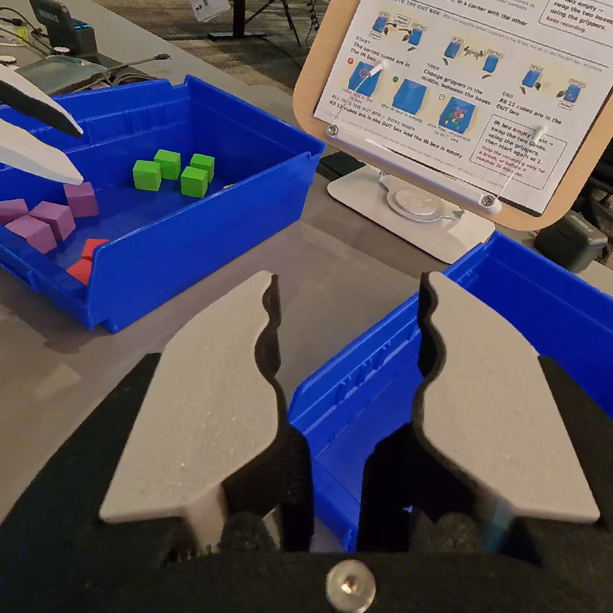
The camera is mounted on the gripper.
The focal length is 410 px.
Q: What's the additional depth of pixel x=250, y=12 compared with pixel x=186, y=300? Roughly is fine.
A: 3.77 m
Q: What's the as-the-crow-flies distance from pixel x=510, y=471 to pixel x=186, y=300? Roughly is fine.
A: 0.37 m
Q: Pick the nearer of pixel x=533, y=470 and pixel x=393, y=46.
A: pixel x=533, y=470
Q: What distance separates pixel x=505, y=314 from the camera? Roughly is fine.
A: 0.41 m
